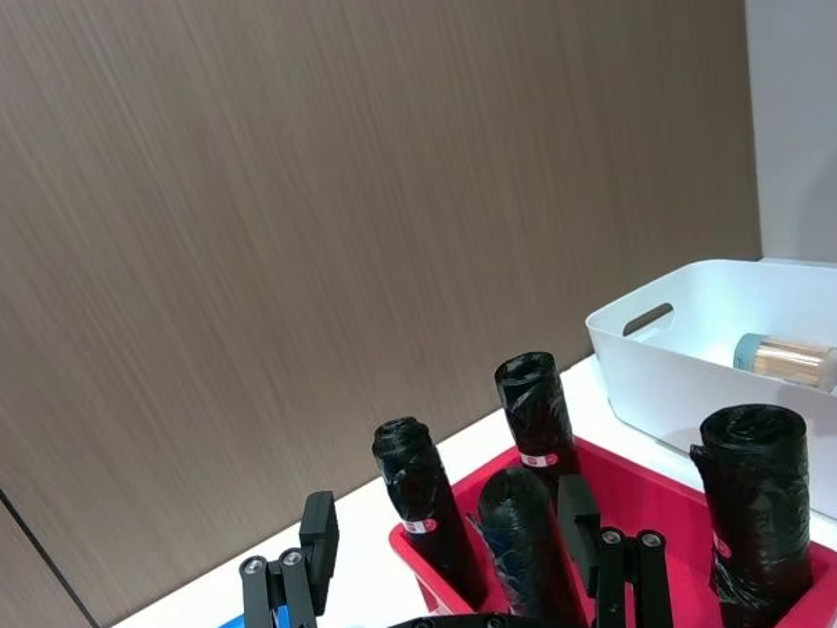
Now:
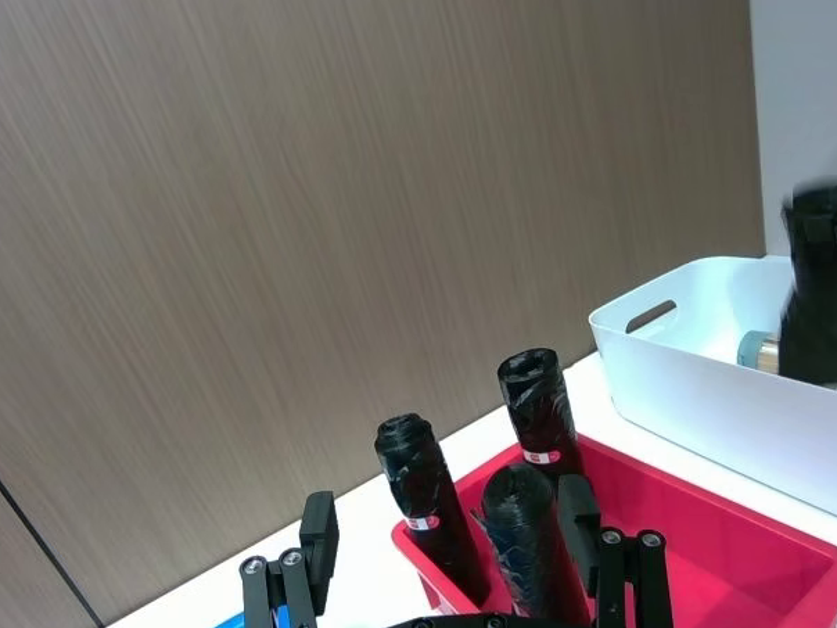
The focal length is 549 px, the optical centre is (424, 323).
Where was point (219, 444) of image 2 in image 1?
[217, 448]
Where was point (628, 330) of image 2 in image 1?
[625, 333]
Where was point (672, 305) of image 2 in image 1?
[669, 308]
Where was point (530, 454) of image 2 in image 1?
[527, 456]
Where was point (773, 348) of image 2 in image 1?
[770, 351]
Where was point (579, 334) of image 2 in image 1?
[577, 337]
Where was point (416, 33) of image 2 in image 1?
[413, 38]
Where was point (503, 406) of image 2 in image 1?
[501, 409]
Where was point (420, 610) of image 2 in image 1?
[418, 612]
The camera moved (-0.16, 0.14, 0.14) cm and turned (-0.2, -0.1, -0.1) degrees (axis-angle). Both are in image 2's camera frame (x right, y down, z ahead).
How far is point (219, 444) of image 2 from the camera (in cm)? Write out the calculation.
Match in image 1: (217, 448)
Lens distortion: small
With the camera's turn undone = (217, 448) rotated by (0.2, 0.1, 0.1) degrees = (218, 446)
Shift in y = 446 − 444 = 2 px, too small to triangulate
Estimated depth ≈ 52.4 cm
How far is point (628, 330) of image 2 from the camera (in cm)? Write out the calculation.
Match in image 1: (625, 333)
Lens distortion: small
With the camera's turn undone = (625, 333) rotated by (0.2, 0.1, 0.1) degrees = (626, 331)
Shift in x = 626 − 628 = -2 px, too small to triangulate
Estimated depth ≈ 67.7 cm
